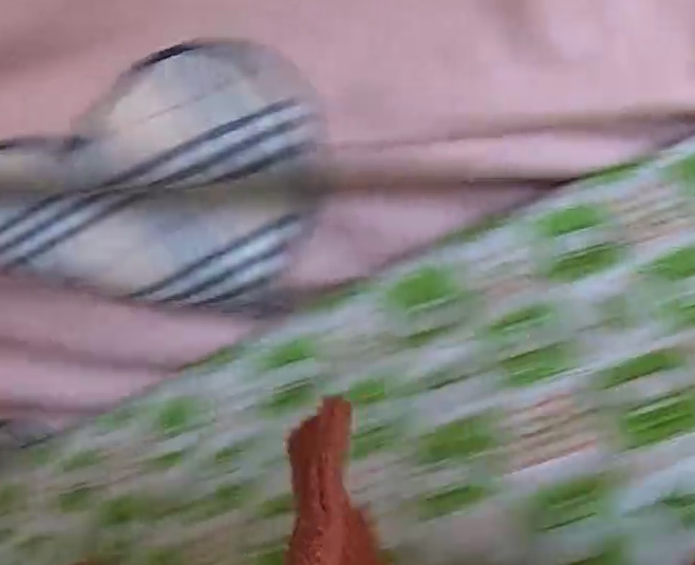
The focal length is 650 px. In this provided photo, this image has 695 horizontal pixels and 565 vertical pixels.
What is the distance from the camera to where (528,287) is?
0.968ft

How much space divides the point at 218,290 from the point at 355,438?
0.425 ft

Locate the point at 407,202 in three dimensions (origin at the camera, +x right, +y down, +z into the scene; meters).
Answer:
(0.031, -0.043, 0.340)

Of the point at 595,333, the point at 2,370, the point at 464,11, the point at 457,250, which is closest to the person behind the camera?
the point at 595,333

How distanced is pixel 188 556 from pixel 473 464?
15.3cm

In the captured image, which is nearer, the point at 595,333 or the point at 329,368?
the point at 595,333

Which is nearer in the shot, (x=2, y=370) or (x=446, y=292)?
(x=446, y=292)

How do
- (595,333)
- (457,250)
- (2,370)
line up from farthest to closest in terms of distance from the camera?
(2,370)
(457,250)
(595,333)

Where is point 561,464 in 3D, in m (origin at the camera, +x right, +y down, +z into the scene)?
(0.080, 0.063, 0.224)

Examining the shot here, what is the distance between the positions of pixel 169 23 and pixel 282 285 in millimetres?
158

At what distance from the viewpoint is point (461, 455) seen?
25.0cm

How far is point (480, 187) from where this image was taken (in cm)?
33.1

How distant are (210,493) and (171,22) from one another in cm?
24.5

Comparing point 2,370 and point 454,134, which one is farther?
point 2,370

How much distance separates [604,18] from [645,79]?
0.036 m

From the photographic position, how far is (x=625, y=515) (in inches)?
7.80

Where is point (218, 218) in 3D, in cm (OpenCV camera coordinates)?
(-6.8, -3.6, 34.8)

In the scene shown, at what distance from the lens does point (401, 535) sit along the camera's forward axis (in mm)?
235

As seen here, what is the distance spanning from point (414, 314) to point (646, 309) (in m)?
0.116

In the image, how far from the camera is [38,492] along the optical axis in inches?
15.47

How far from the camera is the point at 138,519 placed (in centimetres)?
33.3

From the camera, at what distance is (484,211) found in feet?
1.112

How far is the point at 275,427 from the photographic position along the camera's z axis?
0.323 meters
